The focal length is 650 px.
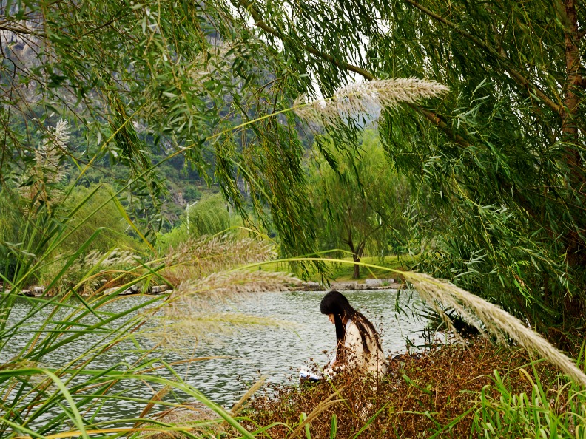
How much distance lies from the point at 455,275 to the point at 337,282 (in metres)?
24.4

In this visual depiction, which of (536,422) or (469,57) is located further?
(469,57)

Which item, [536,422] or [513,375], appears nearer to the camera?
[536,422]

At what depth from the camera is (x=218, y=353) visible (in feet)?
41.7

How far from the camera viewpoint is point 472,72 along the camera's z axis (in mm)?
4399

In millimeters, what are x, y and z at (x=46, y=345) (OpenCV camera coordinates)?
(-696, 356, 1845)

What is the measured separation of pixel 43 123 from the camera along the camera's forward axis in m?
2.84

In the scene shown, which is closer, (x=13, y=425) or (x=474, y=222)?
(x=13, y=425)

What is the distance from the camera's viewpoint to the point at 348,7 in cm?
478

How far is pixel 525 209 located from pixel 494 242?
481 mm

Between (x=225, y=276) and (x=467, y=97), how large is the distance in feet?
10.5

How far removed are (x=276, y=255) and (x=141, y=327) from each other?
712 millimetres

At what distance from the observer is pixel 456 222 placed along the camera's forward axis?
167 inches

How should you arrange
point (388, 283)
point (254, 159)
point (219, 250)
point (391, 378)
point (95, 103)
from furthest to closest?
point (388, 283)
point (254, 159)
point (391, 378)
point (95, 103)
point (219, 250)

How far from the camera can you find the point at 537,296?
4.19 metres

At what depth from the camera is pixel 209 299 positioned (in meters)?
1.75

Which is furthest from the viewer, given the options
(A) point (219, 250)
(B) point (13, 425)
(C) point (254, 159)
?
(C) point (254, 159)

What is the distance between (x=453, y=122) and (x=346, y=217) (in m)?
19.3

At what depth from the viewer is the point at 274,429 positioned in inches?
133

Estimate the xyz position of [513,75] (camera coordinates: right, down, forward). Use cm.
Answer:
(149, -97, 434)

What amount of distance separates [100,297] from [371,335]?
8.72ft

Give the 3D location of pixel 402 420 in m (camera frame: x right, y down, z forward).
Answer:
(0.55, 1.01, 3.24)

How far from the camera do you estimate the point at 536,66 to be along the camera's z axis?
4353mm
